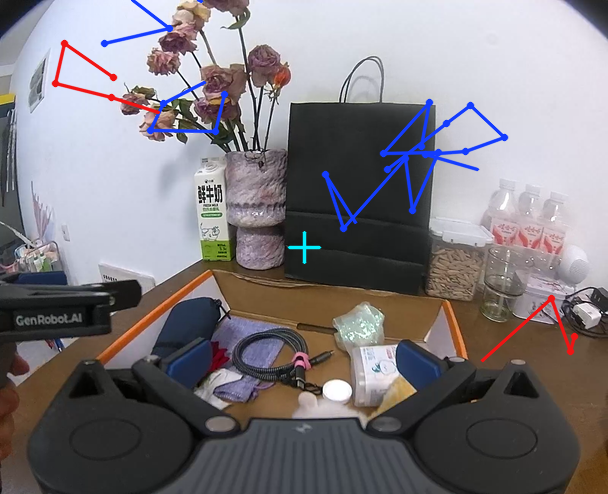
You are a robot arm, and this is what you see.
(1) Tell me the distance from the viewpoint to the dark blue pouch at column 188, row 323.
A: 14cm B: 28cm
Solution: B
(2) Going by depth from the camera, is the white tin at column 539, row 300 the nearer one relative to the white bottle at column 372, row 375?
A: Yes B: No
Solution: B
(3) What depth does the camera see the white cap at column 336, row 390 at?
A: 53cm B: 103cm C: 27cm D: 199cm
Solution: C
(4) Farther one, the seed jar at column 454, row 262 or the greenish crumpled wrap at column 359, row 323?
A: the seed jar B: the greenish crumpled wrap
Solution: A
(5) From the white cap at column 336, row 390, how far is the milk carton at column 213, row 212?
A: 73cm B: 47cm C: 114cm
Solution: B
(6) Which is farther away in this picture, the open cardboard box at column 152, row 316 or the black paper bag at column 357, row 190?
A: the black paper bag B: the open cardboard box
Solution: A
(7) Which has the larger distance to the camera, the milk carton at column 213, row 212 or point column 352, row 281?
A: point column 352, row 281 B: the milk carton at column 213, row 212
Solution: B
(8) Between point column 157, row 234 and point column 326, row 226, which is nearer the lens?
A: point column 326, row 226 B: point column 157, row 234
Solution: A
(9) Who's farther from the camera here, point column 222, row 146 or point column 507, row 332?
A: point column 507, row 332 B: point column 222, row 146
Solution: B
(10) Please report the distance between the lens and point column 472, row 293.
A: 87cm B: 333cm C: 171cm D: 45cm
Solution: D
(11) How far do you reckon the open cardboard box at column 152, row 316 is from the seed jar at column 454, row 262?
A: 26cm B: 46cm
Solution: B
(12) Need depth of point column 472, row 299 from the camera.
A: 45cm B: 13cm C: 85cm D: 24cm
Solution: A
